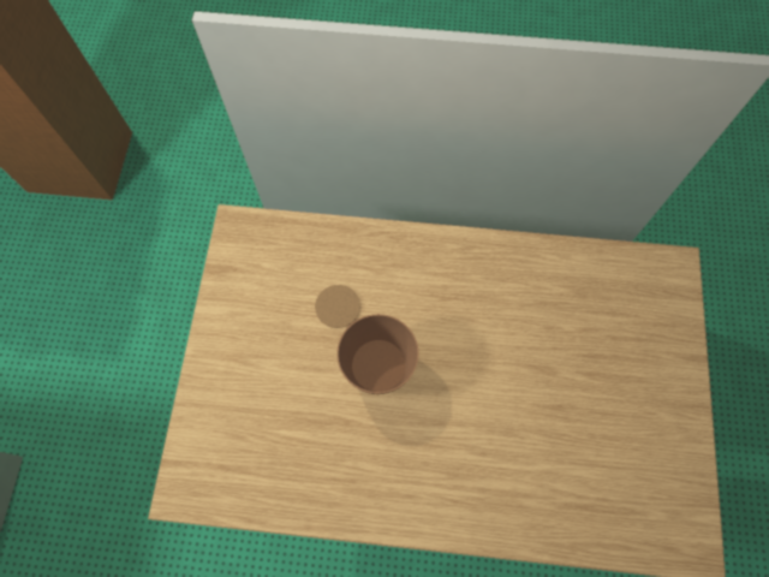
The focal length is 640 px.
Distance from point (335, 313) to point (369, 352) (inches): 4.1 inches
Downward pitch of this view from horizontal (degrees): 69°
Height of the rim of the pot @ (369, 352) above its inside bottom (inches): 3.5 inches
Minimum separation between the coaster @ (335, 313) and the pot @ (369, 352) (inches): 1.8 inches
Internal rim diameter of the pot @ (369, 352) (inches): 5.5 inches
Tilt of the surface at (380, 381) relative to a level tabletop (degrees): 0°
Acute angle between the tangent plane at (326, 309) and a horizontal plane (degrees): 0°
